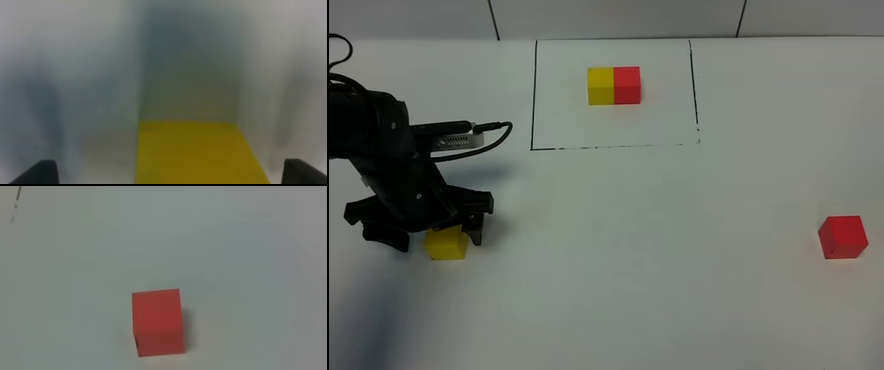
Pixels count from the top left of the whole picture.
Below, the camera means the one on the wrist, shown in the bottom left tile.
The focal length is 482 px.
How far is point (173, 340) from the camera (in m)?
0.376
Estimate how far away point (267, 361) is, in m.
0.379
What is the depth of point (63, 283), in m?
0.454
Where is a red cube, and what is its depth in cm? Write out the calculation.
Pixel: (158, 321)
Edge pixels: (155, 291), (160, 355)
Size in pixels = sqrt((160 - 155)**2 + (355 - 291)**2) = 64 px
Actual size ~ 5.3 cm
Depth = focal length * actual size / size in pixels = 482 * 5.3 / 64 = 39.9 cm
